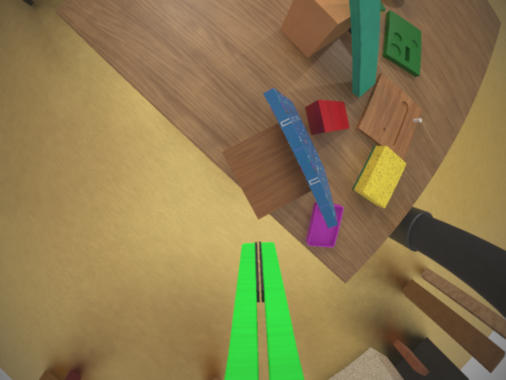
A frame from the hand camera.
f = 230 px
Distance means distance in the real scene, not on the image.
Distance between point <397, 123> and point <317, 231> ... 0.25 m
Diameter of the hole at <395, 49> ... 0.03 m
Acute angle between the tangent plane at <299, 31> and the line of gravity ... 0 deg
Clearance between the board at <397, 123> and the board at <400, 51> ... 0.04 m
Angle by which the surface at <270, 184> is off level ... 0 deg
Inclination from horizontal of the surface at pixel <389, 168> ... 0 deg
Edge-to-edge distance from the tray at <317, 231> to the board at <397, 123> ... 0.13 m
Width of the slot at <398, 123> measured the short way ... 0.02 m
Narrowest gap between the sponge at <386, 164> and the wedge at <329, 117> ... 0.06 m
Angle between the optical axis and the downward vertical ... 11 deg
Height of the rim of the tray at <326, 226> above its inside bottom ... 0.01 m
